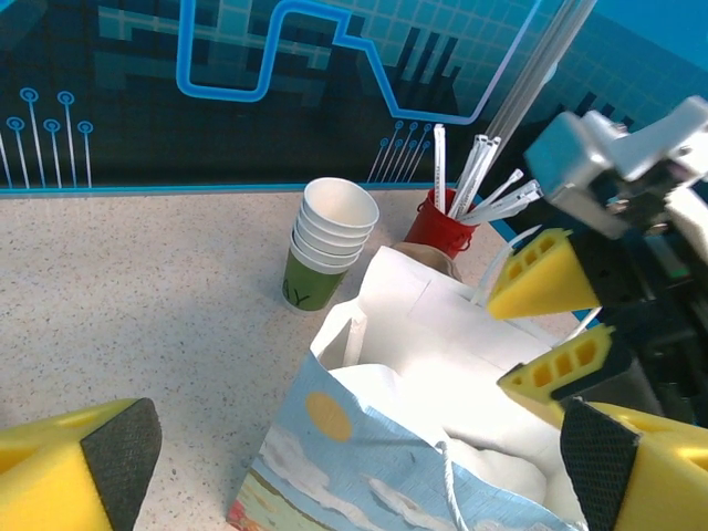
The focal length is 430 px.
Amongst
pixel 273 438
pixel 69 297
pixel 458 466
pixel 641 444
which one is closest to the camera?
pixel 641 444

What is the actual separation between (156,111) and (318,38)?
0.255 metres

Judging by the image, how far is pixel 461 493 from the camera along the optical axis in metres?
0.199

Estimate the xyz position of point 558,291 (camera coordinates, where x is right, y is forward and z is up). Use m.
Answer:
(0.113, 0.237, -0.015)

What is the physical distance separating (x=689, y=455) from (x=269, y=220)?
2.165ft

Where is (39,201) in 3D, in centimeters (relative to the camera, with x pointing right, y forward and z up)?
(-41.5, 56.1, 8.3)

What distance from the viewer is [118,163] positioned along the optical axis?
62.4 cm

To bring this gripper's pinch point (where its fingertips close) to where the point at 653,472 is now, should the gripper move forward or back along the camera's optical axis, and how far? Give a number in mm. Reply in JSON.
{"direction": "back", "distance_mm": 27}

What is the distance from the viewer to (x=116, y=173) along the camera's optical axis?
0.633m

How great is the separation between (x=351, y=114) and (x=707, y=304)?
671mm

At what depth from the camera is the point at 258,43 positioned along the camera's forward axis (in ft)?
1.955

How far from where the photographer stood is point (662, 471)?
64 mm

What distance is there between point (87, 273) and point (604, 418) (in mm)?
565

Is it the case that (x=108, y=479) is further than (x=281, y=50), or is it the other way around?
(x=281, y=50)

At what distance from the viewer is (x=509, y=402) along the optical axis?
33.8cm

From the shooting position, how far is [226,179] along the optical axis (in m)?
0.734

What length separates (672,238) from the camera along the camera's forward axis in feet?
0.579

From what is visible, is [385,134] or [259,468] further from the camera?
[385,134]

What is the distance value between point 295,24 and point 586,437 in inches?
25.57

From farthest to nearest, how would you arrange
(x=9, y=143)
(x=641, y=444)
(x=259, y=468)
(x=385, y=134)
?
(x=385, y=134) > (x=9, y=143) > (x=259, y=468) > (x=641, y=444)

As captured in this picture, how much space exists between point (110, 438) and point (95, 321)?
46.5 centimetres

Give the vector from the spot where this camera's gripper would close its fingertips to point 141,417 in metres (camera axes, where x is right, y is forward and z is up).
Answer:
(-0.044, -0.007, 0.003)

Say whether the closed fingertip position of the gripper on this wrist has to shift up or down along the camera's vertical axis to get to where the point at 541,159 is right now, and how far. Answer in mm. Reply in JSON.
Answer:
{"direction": "up", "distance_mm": 76}

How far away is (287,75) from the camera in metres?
0.650

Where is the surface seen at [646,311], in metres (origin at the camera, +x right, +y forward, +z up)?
(0.117, 0.171, -0.019)

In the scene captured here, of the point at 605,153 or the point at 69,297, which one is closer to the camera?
the point at 605,153

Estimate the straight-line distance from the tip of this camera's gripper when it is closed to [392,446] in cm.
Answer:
12.3
